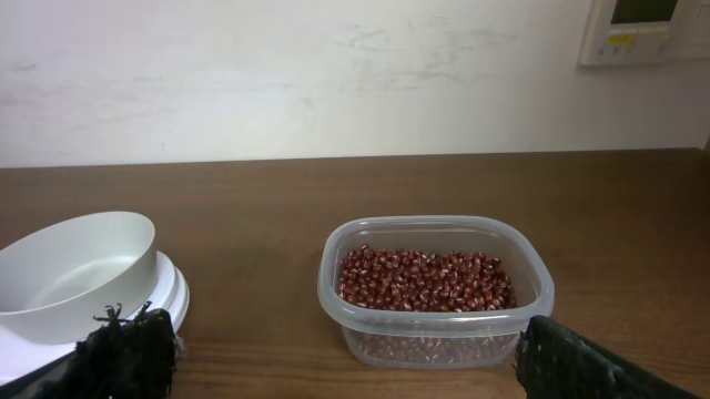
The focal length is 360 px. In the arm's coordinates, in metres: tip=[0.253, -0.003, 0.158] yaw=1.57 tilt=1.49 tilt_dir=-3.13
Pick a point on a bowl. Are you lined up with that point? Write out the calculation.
Bowl: at (411, 339)
Where the gripper would land if lowered straight down: below the image
Offset right in the image ≈ 0.030 m
Offset up in the image ≈ 0.095 m
Image right, in the arm's axes = (cos(yaw), sin(yaw)) = (cos(1.57), sin(1.57)) = (0.001, 1.000)
Image up, in the arm's axes = (-sin(yaw), cos(yaw)) = (-1.000, 0.001)
Move = offset right × image right + offset up × image up = 0.030 × (0.001, 1.000) + 0.095 × (-1.000, 0.001) = (-0.095, 0.030) m
New position = tip + move = (0.253, -0.003) + (-0.095, 0.030) = (0.158, 0.027) m
Distance to move = √((-0.095)² + 0.030²) = 0.100 m
Lined up (within 0.02 m)? 0.100 ≥ 0.02, so no
